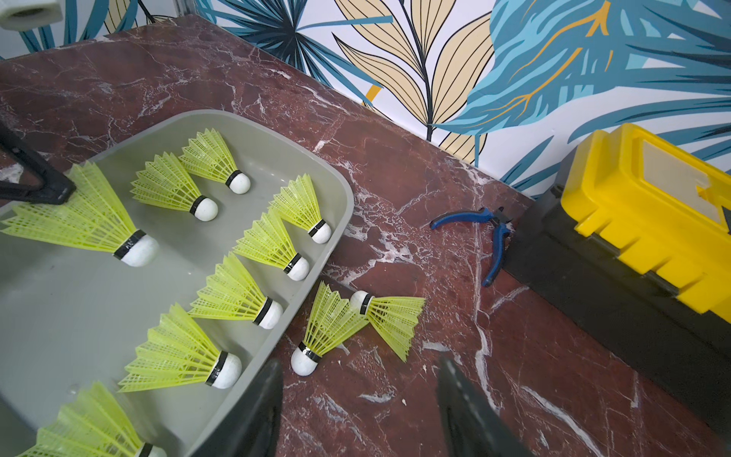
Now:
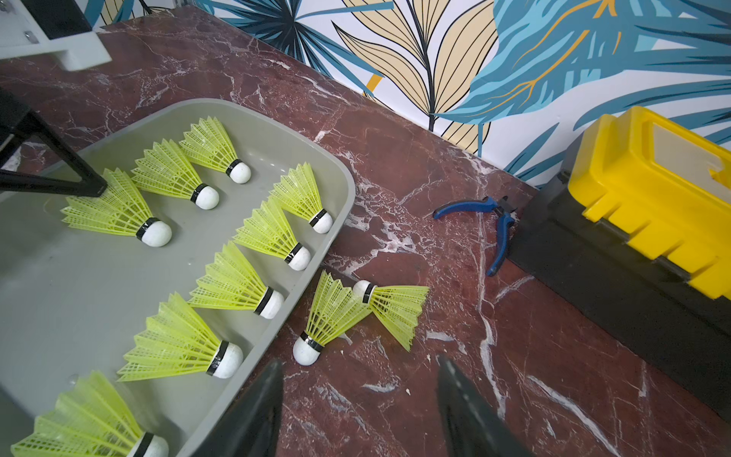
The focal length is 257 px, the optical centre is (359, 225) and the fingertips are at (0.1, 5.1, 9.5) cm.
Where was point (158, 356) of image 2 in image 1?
[159, 367]
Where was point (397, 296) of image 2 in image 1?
[393, 307]
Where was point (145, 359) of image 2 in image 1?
[146, 370]
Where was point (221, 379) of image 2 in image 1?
[220, 390]
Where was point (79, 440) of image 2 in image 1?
[80, 451]
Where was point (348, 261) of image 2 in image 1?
[346, 271]
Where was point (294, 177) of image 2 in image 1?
[293, 188]
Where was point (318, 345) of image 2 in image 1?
[315, 355]
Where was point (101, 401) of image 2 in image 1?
[102, 412]
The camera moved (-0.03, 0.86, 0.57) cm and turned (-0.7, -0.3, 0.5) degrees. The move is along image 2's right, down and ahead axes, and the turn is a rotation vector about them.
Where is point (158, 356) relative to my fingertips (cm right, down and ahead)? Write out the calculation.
Same point in image 1: (159, 367)
Lens distortion: small
Without the rotation = (159, 367) rotated by (0.7, 0.3, -0.5) degrees = (164, 364)
Parallax in y = 364 − 356 = 8 px, too small to triangulate
Estimated depth ≈ 19.3 cm
Right of the camera ≈ -15.1 cm
Down from the camera ≈ 9.2 cm
From the fingertips = (right, down, depth) − fingertips = (-15.1, 9.2, 19.3) − (0.1, 5.1, 9.5) = (-15.2, 4.1, 9.8) cm
Between the fingers? no
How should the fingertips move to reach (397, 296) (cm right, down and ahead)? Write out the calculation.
Same point in image 1: (393, 307)
Lens distortion: small
Without the rotation = (393, 307) rotated by (0.7, 0.3, -0.5) degrees = (395, 303)
Parallax in y = 303 − 296 = 7 px, too small to triangulate
Estimated depth ≈ 26.1 cm
Right of the camera ≈ 3.9 cm
Down from the camera ≈ 6.8 cm
From the fingertips = (right, down, depth) − fingertips = (3.9, 6.8, 26.1) − (0.1, 5.1, 9.5) = (3.8, 1.7, 16.6) cm
Between the fingers? no
